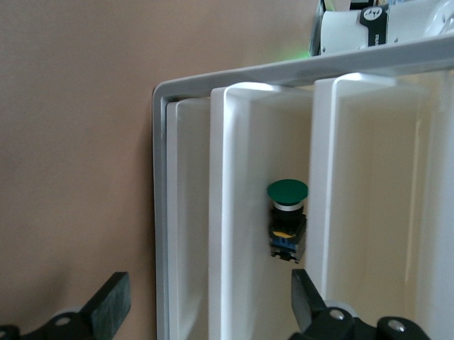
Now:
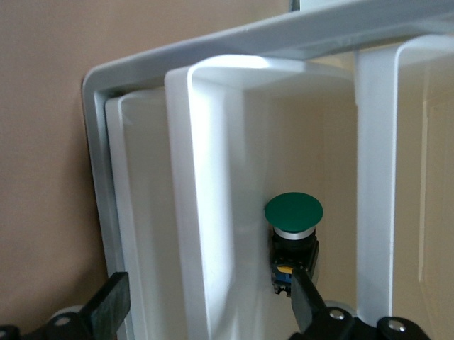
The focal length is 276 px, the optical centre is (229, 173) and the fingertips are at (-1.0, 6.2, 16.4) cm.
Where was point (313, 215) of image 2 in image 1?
[301, 193]
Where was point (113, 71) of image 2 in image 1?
[176, 85]
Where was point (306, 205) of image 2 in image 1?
[296, 186]
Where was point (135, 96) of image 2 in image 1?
[187, 102]
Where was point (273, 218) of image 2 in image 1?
[273, 195]
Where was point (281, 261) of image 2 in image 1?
[277, 228]
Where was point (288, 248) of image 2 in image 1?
[282, 218]
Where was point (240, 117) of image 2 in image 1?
[255, 121]
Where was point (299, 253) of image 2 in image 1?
[290, 223]
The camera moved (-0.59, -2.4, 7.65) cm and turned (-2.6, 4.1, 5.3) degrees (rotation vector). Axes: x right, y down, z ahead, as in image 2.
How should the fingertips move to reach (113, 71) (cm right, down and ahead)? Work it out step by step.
Same point in image 1: (176, 85)
Lens distortion: small
With the camera's turn undone = (176, 85) rotated by (2.6, -4.1, -5.3) degrees = (145, 76)
Parallax in x = 145 - 113 = 32 px
Pixels from centre = 145 - 229 = -84 px
Depth = (focal length × move right - pixels from centre × move ahead) / parallax = (276 × (-0.59) - (-84) × 7.65) / 32 = (-162.84 - (-642.6)) / 32 = 479.76 / 32 = 15.0 cm
Right of the camera = (x - centre x) × depth / focal length = (113 - 229) × 15.0 / 276 = -6.3 cm
Down from the camera = (y - centre y) × depth / focal length = (71 - 173) × 15.0 / 276 = -5.5 cm
Offset = (right, down, depth) - fingertips = (-6.3, -5.5, 15.0) - (-1.0, 6.2, 16.4) = (-5.3, -11.7, -1.4) cm
Between the fingers? no
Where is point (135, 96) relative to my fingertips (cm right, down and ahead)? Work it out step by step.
Same point in image 1: (187, 102)
Lens distortion: small
With the camera's turn undone = (187, 102) rotated by (2.6, -4.1, -5.3) degrees = (159, 93)
Parallax in x = 159 - 135 = 24 px
Pixels from centre = 159 - 229 = -70 px
Depth = (focal length × move right - pixels from centre × move ahead) / parallax = (276 × (-0.59) - (-70) × 7.65) / 24 = (-162.84 - (-535.5)) / 24 = 372.66 / 24 = 15.5 cm
Right of the camera = (x - centre x) × depth / focal length = (135 - 229) × 15.5 / 276 = -5.3 cm
Down from the camera = (y - centre y) × depth / focal length = (96 - 173) × 15.5 / 276 = -4.3 cm
Offset = (right, down, depth) - fingertips = (-5.3, -4.3, 15.5) - (-1.0, 6.2, 16.4) = (-4.3, -10.5, -0.9) cm
Between the fingers? no
